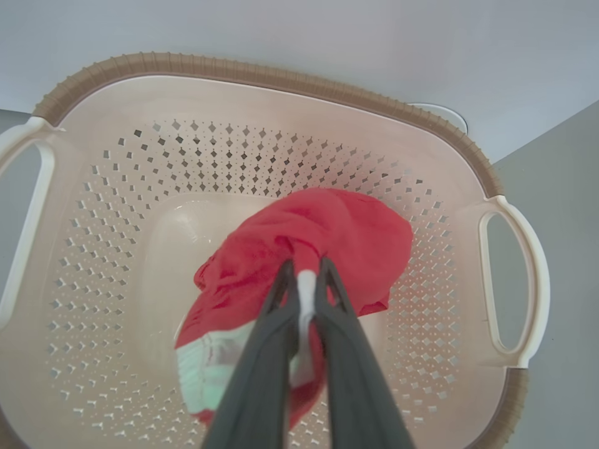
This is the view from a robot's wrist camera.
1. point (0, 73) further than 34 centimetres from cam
no
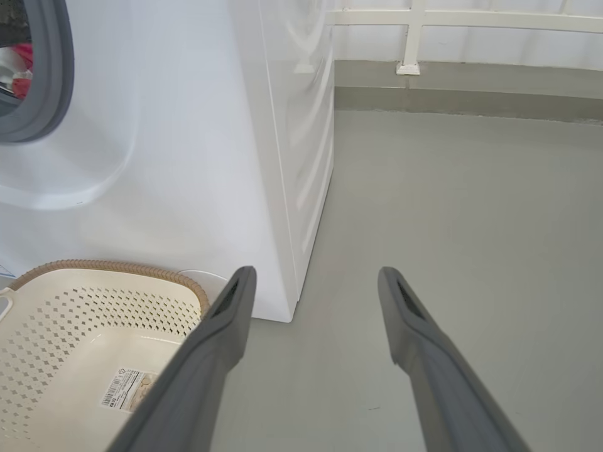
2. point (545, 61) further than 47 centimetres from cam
yes
